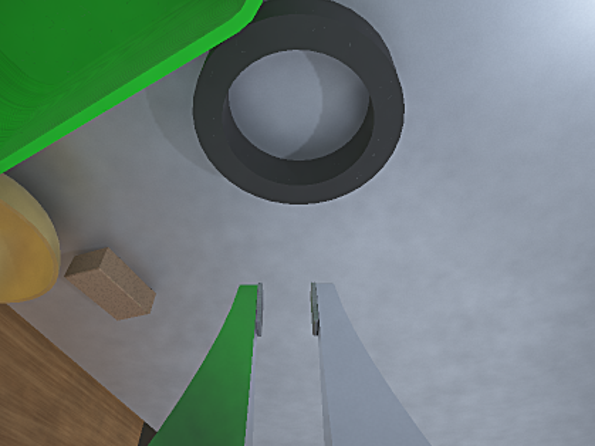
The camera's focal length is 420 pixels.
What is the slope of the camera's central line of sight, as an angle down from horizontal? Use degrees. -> 46
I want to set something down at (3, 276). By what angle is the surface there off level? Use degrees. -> 59
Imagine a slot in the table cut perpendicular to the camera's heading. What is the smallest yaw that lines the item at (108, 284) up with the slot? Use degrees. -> 70
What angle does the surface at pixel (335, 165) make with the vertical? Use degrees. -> 0
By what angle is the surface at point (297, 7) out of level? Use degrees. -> 89
